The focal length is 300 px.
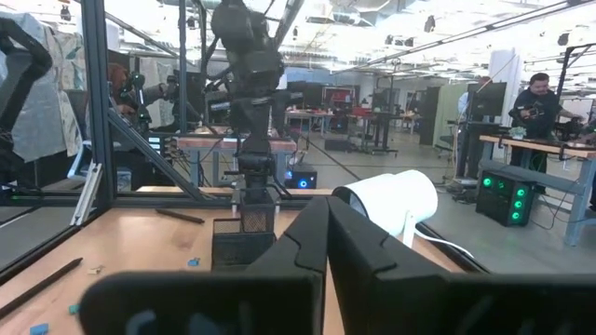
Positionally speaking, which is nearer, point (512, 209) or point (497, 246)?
point (497, 246)

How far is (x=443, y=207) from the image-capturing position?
344.4 centimetres

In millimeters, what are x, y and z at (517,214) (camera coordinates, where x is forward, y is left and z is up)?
(2984, -2206, -493)

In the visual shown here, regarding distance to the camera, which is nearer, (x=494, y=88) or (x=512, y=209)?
(x=512, y=209)

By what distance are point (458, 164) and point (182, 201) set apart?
3929mm

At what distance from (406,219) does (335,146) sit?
14.780 ft

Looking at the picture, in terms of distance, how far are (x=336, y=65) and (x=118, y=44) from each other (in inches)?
124.26

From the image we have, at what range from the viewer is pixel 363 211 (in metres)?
0.451

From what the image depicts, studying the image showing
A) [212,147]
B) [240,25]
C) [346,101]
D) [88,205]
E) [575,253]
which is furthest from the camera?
[346,101]

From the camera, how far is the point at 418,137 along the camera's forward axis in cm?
497.6

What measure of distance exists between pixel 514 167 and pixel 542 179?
0.376 meters

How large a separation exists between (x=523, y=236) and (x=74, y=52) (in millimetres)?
5310

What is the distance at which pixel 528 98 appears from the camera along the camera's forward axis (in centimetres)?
314.3

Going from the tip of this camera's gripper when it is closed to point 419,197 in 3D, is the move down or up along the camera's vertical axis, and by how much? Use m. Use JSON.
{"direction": "down", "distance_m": 0.034}

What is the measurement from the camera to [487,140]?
3.265m

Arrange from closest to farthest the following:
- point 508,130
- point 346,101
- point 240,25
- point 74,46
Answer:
point 240,25 < point 508,130 < point 74,46 < point 346,101

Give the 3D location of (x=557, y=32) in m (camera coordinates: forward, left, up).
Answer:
(3.922, -3.425, 1.748)

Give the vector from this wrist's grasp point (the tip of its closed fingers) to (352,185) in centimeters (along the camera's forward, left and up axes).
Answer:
(37.0, -7.8, -1.4)

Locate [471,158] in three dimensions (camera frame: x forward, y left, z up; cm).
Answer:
(374.7, -218.9, 8.3)

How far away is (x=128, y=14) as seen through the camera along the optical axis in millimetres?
4042

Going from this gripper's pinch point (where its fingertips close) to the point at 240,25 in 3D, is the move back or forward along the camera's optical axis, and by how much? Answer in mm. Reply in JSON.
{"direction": "forward", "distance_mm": 370}

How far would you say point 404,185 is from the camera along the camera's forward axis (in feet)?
1.599

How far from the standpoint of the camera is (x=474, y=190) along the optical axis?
143.36 inches

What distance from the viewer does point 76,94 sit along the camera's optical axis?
226.6cm

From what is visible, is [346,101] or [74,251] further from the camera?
[346,101]

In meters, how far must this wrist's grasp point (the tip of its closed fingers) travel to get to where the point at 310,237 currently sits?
0.038

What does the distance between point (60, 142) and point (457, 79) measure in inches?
216.74
